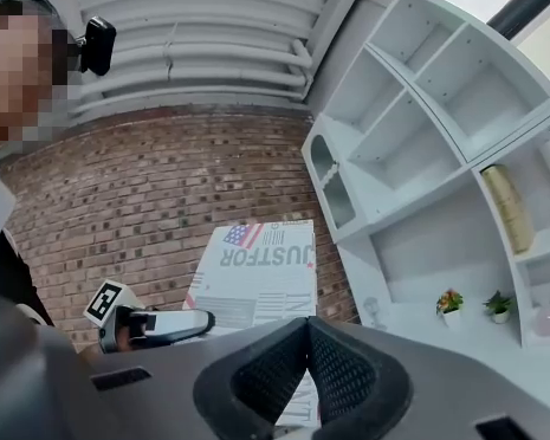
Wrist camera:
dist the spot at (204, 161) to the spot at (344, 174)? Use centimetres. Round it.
82 centimetres

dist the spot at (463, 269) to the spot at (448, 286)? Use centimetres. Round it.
11 centimetres

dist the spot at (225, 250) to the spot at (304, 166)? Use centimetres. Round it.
108 centimetres

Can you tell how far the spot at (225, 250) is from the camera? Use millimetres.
265 millimetres

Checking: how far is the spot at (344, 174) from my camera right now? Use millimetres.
737 millimetres

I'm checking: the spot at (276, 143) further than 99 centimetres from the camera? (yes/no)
yes

